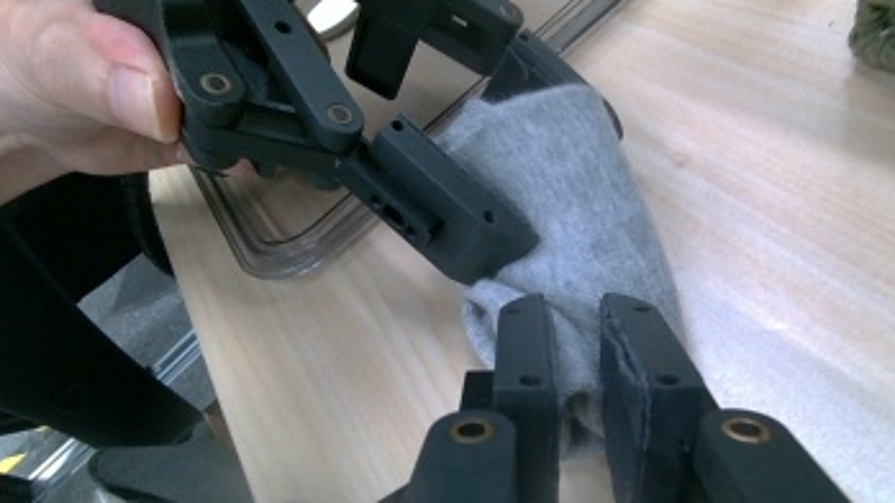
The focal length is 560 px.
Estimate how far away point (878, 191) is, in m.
0.13
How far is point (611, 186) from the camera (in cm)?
10.5
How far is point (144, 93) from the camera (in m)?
0.12
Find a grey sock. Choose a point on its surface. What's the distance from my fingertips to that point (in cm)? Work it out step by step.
Where the fingertips would meet: at (568, 338), depth ≈ 11.2 cm
Grey sock: at (534, 144), depth ≈ 10.5 cm
Ahead = object depth − fingertip depth = 10.5 − 11.2 = -0.7 cm
Right of the fingertips ≈ -0.7 cm
Down from the fingertips ≈ -3.7 cm
Total distance = √(ahead² + right² + down²) = √((-0.7)² + (-0.7)² + (-3.7)²) = 3.8 cm
